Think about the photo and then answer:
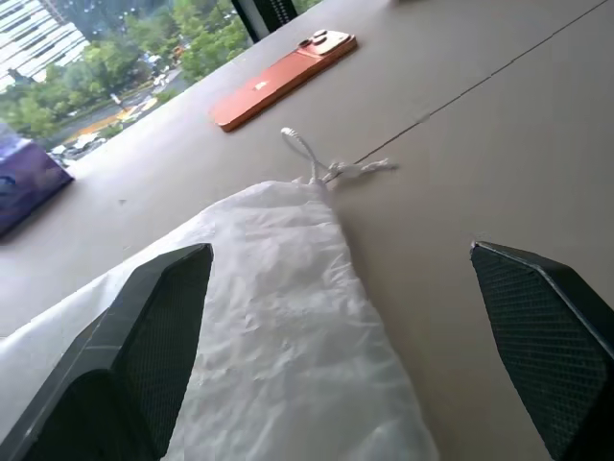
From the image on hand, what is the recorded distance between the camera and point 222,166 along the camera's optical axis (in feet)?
1.074

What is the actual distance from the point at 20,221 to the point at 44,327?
0.349m

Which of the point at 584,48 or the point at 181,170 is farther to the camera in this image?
the point at 181,170

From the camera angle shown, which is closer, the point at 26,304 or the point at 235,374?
the point at 235,374

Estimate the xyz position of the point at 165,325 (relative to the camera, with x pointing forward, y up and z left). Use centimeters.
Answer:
(7.1, -1.7, 2.7)

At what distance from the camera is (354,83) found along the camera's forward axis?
0.332 metres

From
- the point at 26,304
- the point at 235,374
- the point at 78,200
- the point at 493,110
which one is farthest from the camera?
the point at 78,200

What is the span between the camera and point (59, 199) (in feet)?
1.540

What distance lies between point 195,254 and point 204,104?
0.439 metres

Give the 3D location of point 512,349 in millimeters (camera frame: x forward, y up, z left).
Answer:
(84, -26, -46)

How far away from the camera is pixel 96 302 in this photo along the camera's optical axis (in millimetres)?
200

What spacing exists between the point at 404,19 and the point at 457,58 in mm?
141

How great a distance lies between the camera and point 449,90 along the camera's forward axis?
10.08 inches

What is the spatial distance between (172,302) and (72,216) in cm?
40.8

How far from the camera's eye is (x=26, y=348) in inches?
7.62

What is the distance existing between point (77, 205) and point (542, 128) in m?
0.450

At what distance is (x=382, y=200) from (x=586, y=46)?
0.159m

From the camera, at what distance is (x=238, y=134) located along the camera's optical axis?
0.361 meters

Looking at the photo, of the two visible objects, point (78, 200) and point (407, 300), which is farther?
point (78, 200)

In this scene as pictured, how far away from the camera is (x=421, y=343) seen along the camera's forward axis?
137mm

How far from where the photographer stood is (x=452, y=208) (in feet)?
0.599

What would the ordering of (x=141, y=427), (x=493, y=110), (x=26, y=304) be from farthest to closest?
1. (x=26, y=304)
2. (x=493, y=110)
3. (x=141, y=427)

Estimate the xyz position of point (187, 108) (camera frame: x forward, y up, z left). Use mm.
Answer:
(506, 167, 161)
